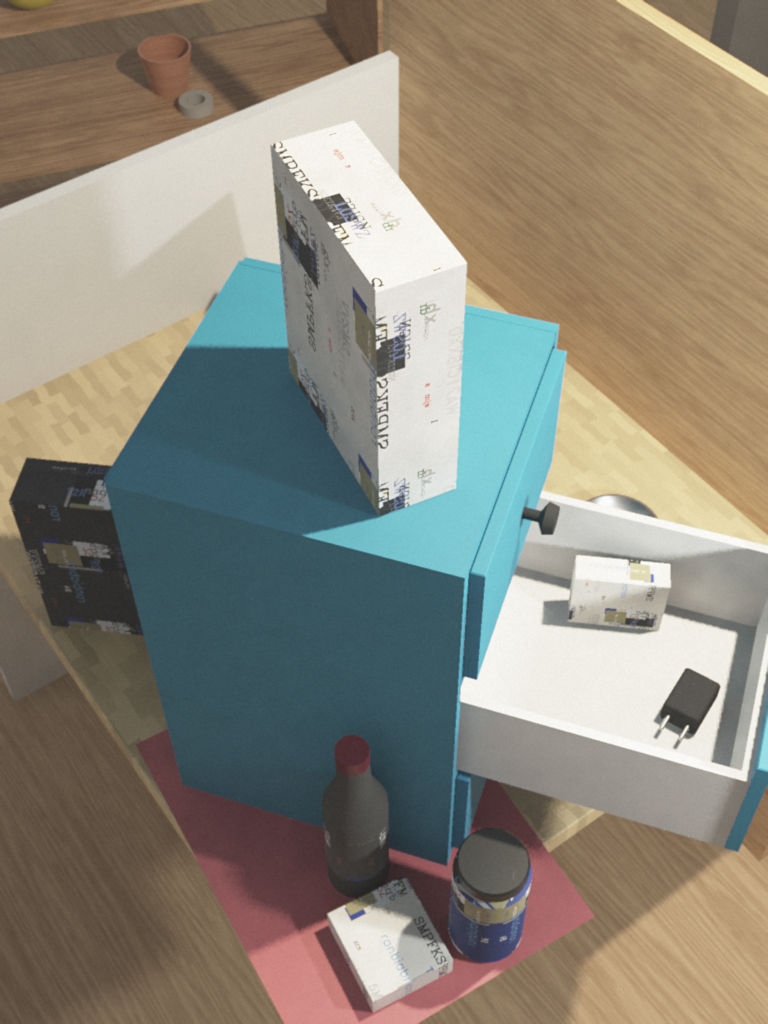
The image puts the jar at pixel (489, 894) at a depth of 3.8 ft.
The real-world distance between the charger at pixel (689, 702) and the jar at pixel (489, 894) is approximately 0.8 ft.
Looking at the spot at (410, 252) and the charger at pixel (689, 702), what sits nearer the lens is the spot at (410, 252).
